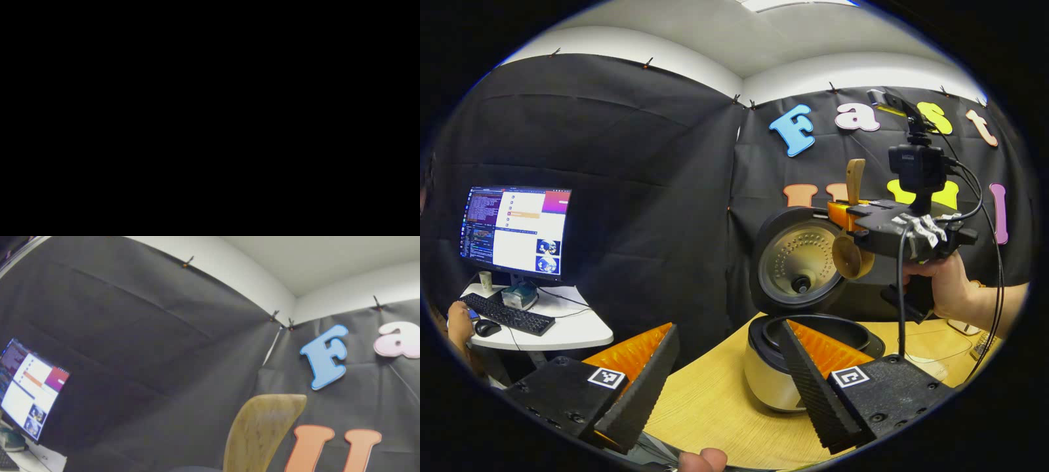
Checking: how far is pixel 378,284 from the spoon handle located at 254,452? No need to be exact.
Answer: Approx. 1825 millimeters
Checking: how far is pixel 235,271 from pixel 184,396? No need to be exact.
Answer: Approx. 1450 millimeters
Checking: how far is pixel 104,330 from pixel 88,314? No need to be exact.
Answer: Approx. 164 millimeters
Checking: how far is pixel 184,381 from pixel 205,302? No need to be exact.
Answer: Approx. 646 millimeters
Identify whichever of pixel 184,396 and the spoon handle located at 254,452 lies farther from the camera.
Answer: Pixel 184,396
I want the one farther from the camera, pixel 88,314 or pixel 205,302.
Answer: Pixel 205,302
What's the depth to pixel 378,284? No need to be exact.
Answer: Approx. 1166 millimeters
the camera and pixel 104,330 more than 2000 millimeters apart? (Y/N)
Answer: N
